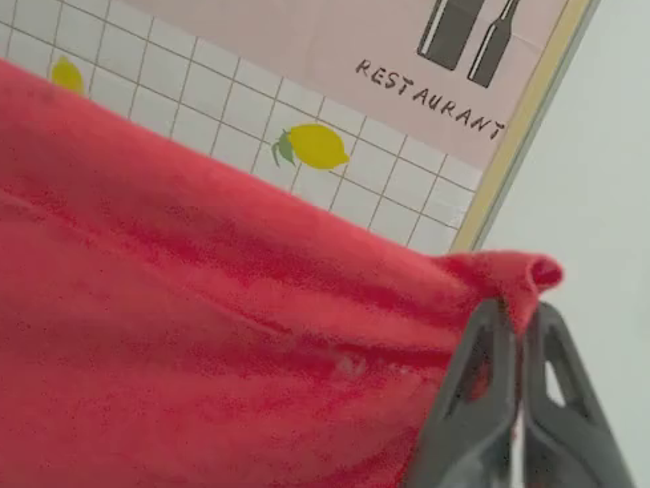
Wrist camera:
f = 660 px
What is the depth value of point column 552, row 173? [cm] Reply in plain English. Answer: I'd estimate 87.3 cm.
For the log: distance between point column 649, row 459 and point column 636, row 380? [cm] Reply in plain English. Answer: Looks like 15.0 cm.
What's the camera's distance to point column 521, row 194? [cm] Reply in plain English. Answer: Looks like 89.2 cm.
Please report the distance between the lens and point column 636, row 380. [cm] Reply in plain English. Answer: It's about 93.8 cm away.
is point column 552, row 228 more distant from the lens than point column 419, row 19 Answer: yes
